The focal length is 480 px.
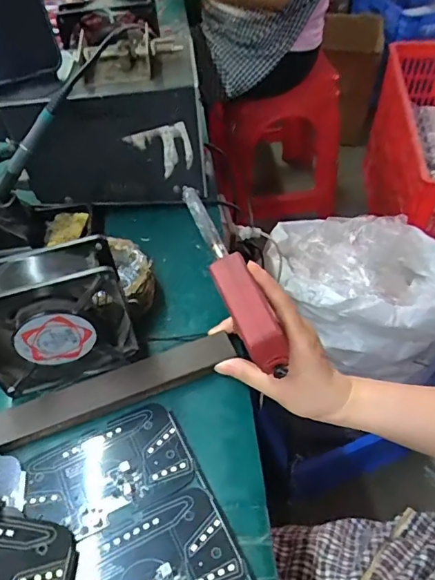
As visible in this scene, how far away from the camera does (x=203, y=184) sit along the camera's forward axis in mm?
543

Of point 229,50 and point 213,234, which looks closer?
point 213,234

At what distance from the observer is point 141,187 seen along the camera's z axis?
0.54 m

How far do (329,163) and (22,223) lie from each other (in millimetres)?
1092

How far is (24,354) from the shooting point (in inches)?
14.58

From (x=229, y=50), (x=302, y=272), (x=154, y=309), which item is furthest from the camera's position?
(x=229, y=50)

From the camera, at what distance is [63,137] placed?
1.574 feet

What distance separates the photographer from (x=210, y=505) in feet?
1.12

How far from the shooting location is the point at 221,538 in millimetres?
327

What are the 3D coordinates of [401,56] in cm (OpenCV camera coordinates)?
(59.0, -74.6, 161.6)

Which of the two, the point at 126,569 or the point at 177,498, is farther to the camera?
the point at 177,498

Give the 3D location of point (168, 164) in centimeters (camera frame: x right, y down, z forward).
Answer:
(-5.2, -13.1, 51.4)

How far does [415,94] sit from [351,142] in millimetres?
280

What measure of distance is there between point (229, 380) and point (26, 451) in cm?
17.5

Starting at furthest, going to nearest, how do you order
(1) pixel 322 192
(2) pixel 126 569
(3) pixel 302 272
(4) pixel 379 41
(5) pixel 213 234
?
(4) pixel 379 41
(1) pixel 322 192
(3) pixel 302 272
(5) pixel 213 234
(2) pixel 126 569

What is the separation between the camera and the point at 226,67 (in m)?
1.13

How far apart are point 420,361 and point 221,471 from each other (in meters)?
0.65

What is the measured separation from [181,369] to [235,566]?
0.16m

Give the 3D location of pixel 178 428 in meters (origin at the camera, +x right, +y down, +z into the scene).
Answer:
(-0.032, 0.112, 0.381)

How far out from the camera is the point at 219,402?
1.304 feet

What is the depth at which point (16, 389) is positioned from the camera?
0.40 m

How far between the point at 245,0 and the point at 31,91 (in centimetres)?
74.4
